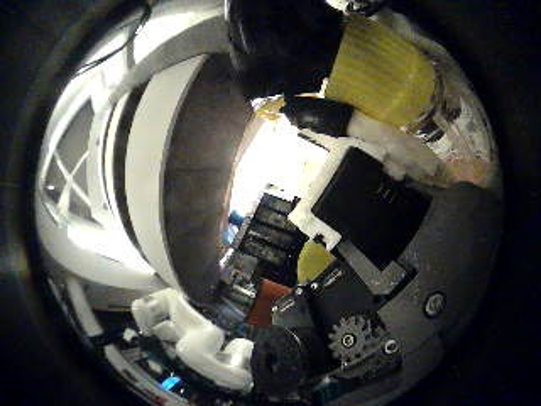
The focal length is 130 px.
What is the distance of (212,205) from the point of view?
2.571 meters

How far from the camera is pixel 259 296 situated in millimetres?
2278

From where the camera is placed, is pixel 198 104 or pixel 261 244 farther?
pixel 261 244

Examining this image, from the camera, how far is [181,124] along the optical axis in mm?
1188

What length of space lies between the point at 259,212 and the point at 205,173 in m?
2.253

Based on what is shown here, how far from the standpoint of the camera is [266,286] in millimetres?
2438

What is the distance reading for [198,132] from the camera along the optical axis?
4.922 ft

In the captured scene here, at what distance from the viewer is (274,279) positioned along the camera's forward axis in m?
3.327

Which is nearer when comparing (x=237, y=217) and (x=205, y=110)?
(x=205, y=110)

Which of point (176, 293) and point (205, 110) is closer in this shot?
point (176, 293)

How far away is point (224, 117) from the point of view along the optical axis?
180.6cm

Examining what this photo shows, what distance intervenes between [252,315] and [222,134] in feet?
12.043

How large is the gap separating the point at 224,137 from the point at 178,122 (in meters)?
0.985

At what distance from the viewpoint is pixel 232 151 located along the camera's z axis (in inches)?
99.43

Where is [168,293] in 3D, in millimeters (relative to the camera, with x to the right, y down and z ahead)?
(-322, 299, 280)

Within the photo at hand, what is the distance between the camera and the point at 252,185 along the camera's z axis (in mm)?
4382

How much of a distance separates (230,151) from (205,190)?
3.064 ft

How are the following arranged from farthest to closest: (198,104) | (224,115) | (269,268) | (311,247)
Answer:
(269,268) > (224,115) > (198,104) > (311,247)

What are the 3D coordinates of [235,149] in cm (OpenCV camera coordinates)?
(-70.3, -108.7, 260.9)

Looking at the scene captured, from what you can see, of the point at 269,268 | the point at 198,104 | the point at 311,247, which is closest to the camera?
the point at 311,247

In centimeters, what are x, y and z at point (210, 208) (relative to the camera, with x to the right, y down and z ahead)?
(-122.1, 17.9, 256.4)

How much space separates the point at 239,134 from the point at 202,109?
3.814 feet

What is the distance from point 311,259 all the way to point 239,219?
3.704 m
